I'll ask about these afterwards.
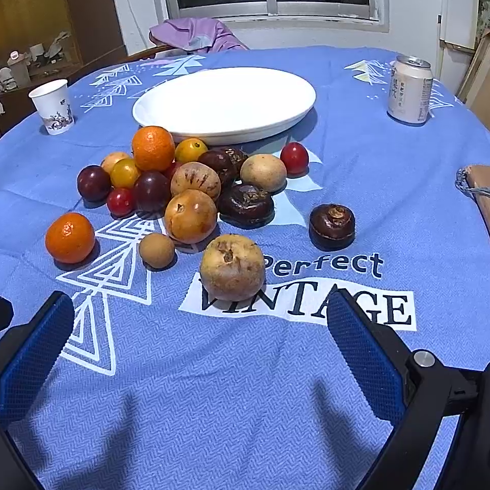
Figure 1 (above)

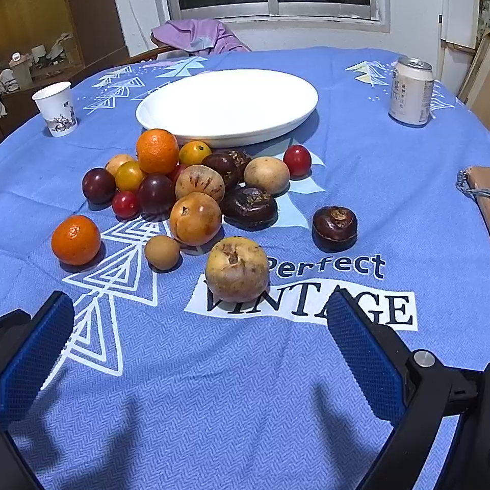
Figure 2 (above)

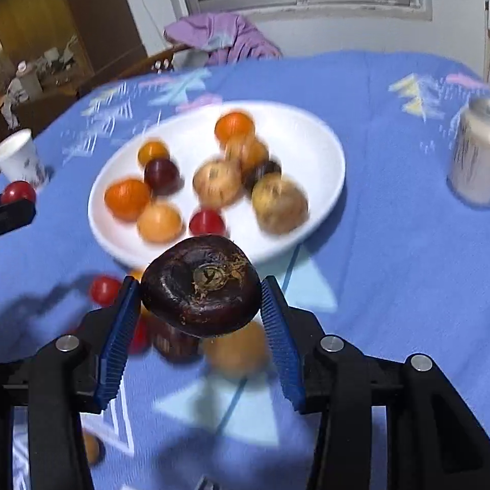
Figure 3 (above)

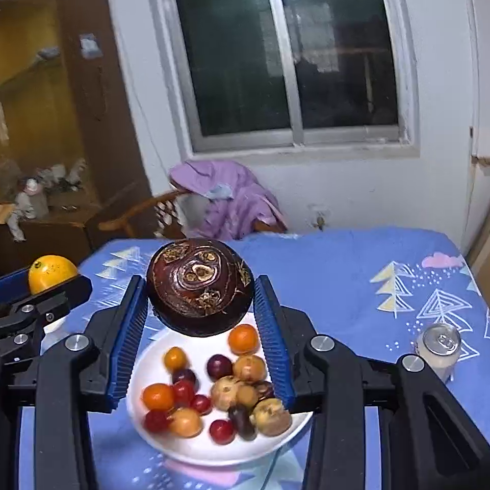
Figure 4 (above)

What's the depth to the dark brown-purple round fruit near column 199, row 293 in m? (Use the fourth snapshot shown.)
Approximately 0.109 m
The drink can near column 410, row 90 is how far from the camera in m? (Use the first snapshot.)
Approximately 0.336 m
